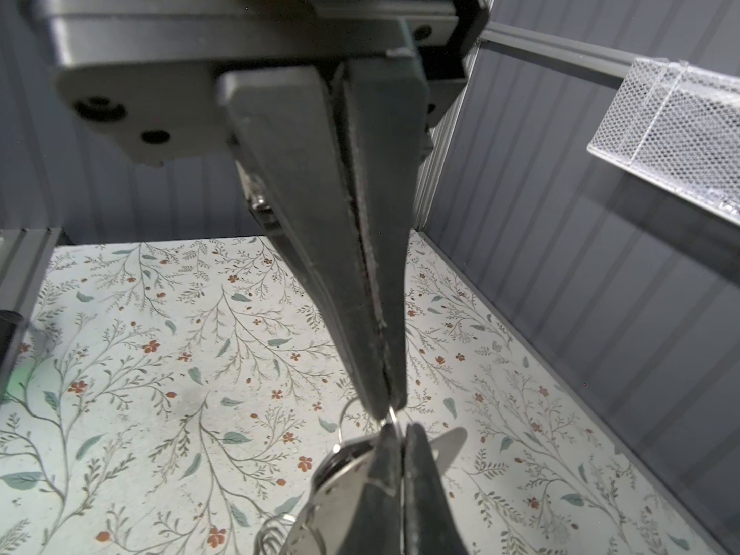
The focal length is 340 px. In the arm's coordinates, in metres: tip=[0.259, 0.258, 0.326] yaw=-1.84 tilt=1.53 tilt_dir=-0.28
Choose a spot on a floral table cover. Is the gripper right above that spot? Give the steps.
Floral table cover: at (178, 392)
Where the gripper would land: (400, 442)
Gap right in the image ≈ -0.190 m
Gap up in the image ≈ 0.226 m
Image right, in the arm's axes = (cos(yaw), sin(yaw)) = (cos(-1.84), sin(-1.84)) = (-0.266, -0.964)
Image up, in the arm's axes = (-sin(yaw), cos(yaw)) = (0.964, -0.266)
Move = gap right × image right + gap up × image up = -0.190 × (-0.266, -0.964) + 0.226 × (0.964, -0.266) = (0.268, 0.123) m
New position = tip + move = (0.259, 0.258) + (0.268, 0.123) = (0.527, 0.381) m
Length of the move = √(0.268² + 0.123²) = 0.295 m
Lined up (within 0.02 m)? 0.295 ≥ 0.02, so no
